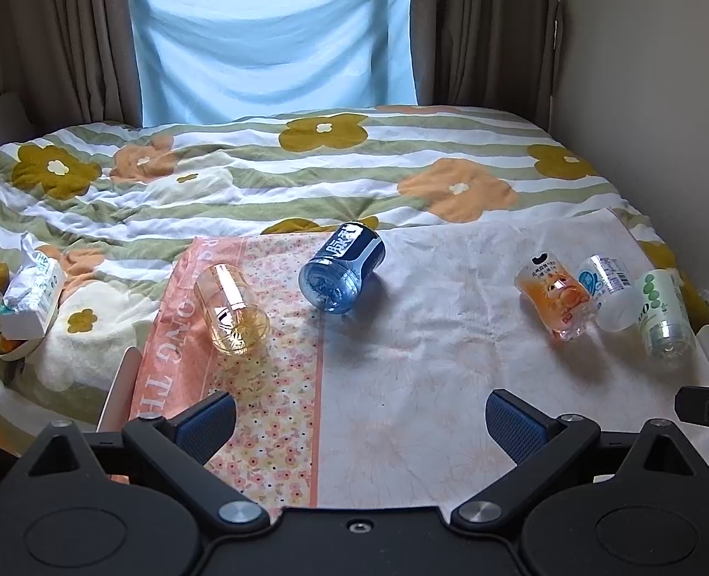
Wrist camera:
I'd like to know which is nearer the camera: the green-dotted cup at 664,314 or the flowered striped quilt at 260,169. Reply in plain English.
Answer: The green-dotted cup.
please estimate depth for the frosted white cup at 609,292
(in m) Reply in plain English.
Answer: I'd say 0.364 m.
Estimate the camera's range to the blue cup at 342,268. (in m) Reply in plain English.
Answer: It's roughly 0.392 m from the lens.
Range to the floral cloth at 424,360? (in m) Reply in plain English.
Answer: Depth: 0.378 m.
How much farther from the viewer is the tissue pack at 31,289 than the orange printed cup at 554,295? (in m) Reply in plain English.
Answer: Estimated 0.217 m.
